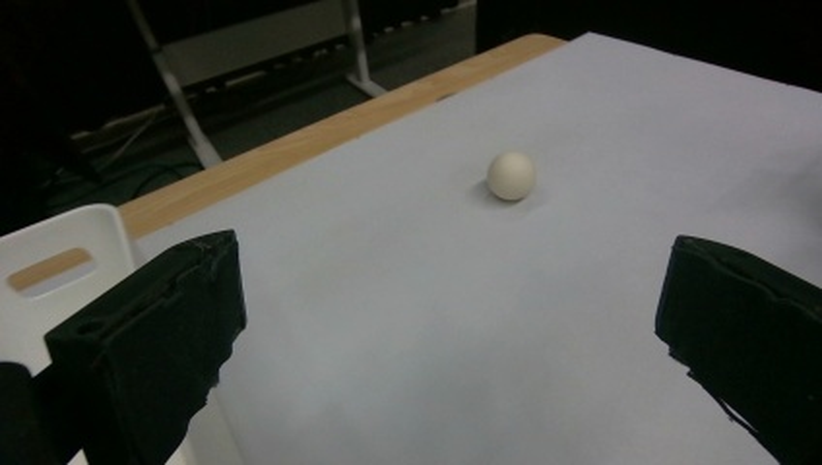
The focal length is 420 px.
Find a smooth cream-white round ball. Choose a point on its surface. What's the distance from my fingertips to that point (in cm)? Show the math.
Where the fingertips would meet: pixel (446, 260), depth ≈ 11.4 cm
Smooth cream-white round ball: pixel (512, 171), depth ≈ 33.6 cm
Ahead = object depth - fingertip depth = 33.6 - 11.4 = 22.2 cm
Right of the fingertips ≈ 7.1 cm
Down from the fingertips ≈ -5.7 cm
Total distance = √(ahead² + right² + down²) = √(22.2² + 7.1² + (-5.7)²) = 24.0 cm
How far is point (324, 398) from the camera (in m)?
0.247
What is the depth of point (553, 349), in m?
0.258
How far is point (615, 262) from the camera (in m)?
0.302
